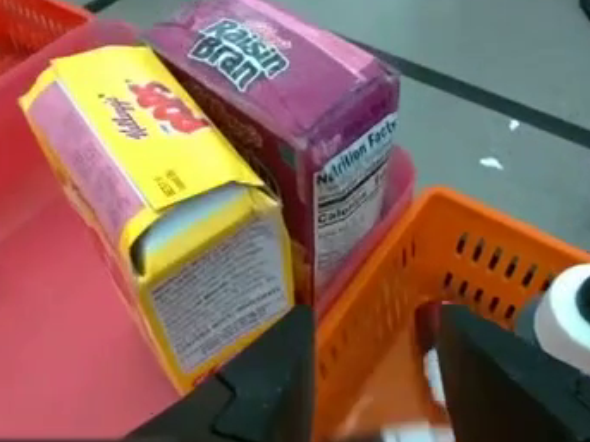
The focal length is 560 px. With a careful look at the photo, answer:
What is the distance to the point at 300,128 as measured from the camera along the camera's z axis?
14.4 centimetres

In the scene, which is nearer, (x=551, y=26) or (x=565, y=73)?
(x=565, y=73)

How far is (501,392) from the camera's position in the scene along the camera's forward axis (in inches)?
2.94

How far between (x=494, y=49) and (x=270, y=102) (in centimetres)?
179.5

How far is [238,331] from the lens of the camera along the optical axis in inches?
6.40

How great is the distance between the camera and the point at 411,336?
23.7 centimetres

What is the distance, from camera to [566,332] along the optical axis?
5.27 inches

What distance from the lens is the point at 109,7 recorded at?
1.981m

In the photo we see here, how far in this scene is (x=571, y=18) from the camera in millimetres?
1828

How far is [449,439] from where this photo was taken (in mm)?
206

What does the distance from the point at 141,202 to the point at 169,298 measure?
0.93 inches

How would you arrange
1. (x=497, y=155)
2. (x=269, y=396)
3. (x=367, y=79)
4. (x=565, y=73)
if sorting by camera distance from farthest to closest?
1. (x=565, y=73)
2. (x=497, y=155)
3. (x=367, y=79)
4. (x=269, y=396)

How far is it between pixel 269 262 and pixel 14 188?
0.199 metres

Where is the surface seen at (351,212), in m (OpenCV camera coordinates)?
(0.018, -0.003, 0.176)

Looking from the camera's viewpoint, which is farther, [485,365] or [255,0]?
[255,0]

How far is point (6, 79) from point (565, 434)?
0.914 feet

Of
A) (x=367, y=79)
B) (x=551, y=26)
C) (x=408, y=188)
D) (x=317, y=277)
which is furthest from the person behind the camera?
(x=551, y=26)

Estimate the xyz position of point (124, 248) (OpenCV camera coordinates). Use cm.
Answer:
(-3.6, 0.6, 12.0)

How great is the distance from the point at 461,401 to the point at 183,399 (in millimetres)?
47

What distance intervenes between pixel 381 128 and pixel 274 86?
0.034 metres

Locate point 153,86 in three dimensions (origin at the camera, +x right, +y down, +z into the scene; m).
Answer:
(-0.037, -0.035, 0.148)

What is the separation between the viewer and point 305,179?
151 mm
